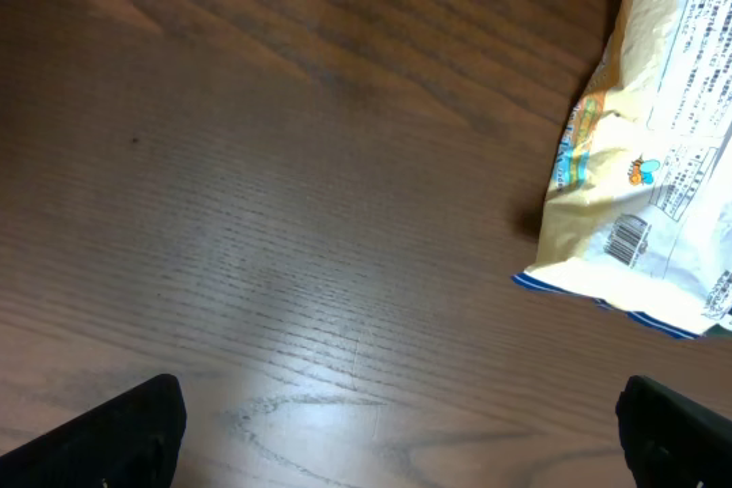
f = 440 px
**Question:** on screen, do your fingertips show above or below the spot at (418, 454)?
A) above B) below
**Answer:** A) above

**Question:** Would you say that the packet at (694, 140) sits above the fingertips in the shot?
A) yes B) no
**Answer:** A) yes

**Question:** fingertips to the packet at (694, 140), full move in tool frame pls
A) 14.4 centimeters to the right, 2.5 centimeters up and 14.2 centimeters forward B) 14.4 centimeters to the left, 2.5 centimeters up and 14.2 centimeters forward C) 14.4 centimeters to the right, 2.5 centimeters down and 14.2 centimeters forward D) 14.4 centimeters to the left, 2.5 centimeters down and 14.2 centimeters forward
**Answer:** A) 14.4 centimeters to the right, 2.5 centimeters up and 14.2 centimeters forward

